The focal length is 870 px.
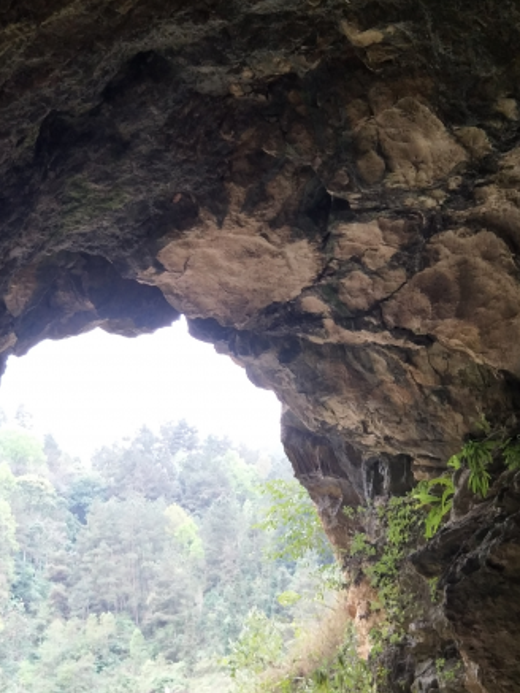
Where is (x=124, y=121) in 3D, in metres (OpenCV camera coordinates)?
(-0.86, -1.39, 5.67)

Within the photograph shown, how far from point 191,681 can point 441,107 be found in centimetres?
3675

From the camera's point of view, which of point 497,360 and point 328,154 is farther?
point 497,360

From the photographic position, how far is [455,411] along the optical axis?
751cm

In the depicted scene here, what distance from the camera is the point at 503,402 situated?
23.0 feet

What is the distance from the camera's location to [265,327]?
7861 mm

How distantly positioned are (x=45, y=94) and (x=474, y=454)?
161 inches

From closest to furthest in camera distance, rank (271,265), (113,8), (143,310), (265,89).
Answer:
(113,8), (265,89), (271,265), (143,310)

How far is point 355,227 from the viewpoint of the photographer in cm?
629

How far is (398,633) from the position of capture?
8.99 meters

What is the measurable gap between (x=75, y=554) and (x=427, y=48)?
4662 cm

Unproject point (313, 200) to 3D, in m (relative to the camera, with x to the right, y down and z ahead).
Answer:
(0.35, -0.99, 6.31)

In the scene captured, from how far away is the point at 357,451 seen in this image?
33.3 feet

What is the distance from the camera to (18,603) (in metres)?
44.1

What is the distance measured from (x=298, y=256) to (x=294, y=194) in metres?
0.62

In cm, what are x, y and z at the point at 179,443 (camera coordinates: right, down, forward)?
(-564, 683, 6100)

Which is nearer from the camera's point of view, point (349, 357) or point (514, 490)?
point (514, 490)

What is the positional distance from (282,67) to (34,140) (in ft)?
5.28

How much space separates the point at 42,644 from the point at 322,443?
36137 mm

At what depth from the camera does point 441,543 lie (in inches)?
259

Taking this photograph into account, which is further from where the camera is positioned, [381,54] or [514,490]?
[514,490]

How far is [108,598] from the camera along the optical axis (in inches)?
1757

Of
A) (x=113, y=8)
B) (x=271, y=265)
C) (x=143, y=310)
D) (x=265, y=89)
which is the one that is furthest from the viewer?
(x=143, y=310)
